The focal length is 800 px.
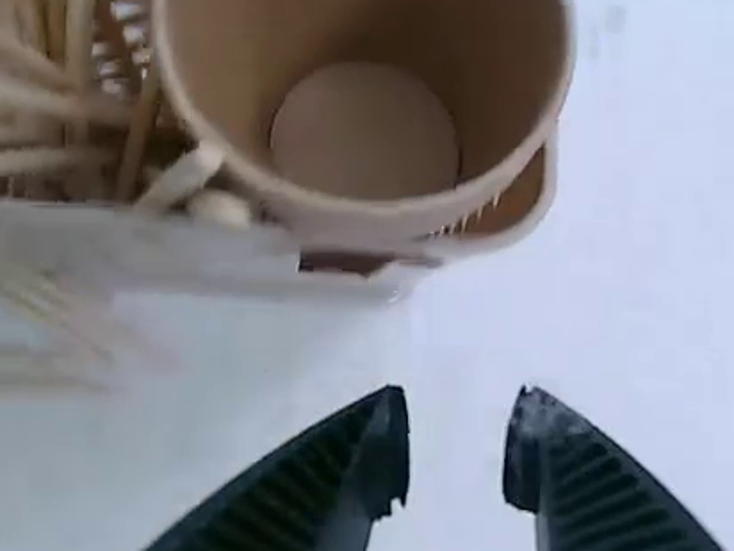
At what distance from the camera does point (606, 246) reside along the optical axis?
13.26 inches

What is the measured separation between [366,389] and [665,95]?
0.186 m

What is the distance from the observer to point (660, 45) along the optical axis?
1.160ft

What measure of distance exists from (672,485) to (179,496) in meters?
0.198

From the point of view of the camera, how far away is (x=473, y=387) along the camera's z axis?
1.056 ft

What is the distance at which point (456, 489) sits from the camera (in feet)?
1.034

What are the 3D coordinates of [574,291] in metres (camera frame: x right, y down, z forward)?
(0.087, 0.007, 0.332)

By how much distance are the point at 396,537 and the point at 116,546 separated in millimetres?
102

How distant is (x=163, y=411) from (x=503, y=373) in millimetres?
132

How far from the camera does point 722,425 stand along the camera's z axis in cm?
33.2

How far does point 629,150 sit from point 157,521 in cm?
24.4

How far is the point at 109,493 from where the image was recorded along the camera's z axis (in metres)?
0.300

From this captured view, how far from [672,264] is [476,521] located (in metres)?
0.138

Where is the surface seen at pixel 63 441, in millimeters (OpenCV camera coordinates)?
(-109, 60, 301)

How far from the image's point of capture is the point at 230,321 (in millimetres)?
314

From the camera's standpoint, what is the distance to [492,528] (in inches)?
12.37

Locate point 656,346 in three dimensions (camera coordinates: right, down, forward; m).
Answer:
(0.124, 0.030, 0.333)

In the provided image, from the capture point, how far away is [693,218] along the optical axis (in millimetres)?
344
